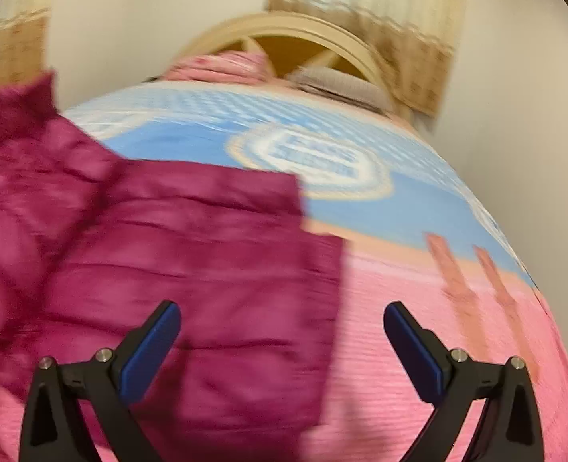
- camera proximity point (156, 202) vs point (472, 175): point (156, 202)
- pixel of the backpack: backpack not found
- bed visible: yes
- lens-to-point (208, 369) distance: 12cm
